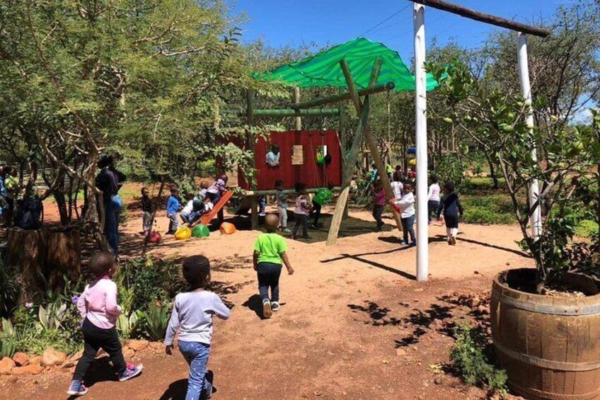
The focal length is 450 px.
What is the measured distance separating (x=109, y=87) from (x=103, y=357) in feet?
9.40

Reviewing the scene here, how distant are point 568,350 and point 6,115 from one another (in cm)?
530

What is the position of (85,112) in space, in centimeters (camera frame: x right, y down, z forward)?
(-211, -86, 442)

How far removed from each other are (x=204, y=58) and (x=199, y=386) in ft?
11.6

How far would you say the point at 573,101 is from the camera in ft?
46.9

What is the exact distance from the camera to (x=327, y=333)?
475 centimetres

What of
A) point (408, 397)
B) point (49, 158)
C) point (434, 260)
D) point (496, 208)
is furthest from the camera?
point (496, 208)

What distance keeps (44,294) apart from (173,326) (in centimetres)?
255

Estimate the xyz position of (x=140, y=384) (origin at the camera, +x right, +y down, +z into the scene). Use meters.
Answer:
(-1.36, 1.58, 3.83)

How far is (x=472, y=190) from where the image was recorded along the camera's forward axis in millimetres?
19625

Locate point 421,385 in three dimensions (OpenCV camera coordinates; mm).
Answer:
(991, 1514, 3668)

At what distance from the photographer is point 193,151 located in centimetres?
516

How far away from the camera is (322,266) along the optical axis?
7535mm

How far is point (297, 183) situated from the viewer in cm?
1220

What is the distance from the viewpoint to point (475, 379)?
143 inches

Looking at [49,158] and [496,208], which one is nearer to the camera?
[49,158]

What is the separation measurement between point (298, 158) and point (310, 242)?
3.09 m

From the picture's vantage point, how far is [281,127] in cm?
602

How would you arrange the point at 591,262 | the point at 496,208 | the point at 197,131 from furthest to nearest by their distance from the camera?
the point at 496,208 > the point at 197,131 > the point at 591,262

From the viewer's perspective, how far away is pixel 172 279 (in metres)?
6.18

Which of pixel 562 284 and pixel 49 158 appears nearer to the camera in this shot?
pixel 562 284

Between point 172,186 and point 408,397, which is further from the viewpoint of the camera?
point 172,186

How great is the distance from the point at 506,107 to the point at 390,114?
21.2 m
